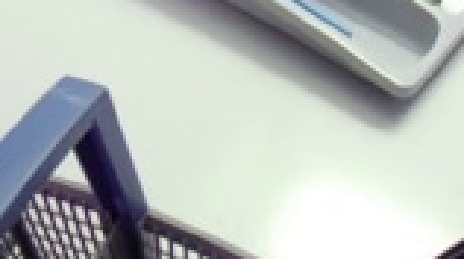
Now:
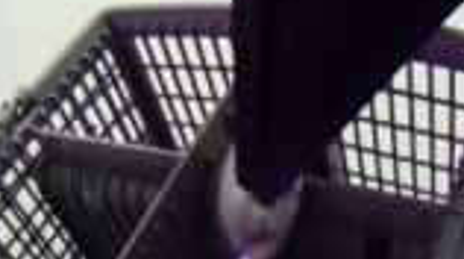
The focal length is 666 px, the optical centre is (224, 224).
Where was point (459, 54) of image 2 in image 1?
out of view
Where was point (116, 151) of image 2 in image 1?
out of view
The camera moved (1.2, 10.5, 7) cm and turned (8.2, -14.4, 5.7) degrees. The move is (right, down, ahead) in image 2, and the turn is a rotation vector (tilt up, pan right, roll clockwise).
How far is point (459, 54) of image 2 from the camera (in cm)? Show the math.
Match in image 1: out of view, so can't triangulate
Depth ≈ 18.6 cm
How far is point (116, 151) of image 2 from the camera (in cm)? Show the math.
Match in image 1: out of view, so can't triangulate
Depth ≈ 20.5 cm
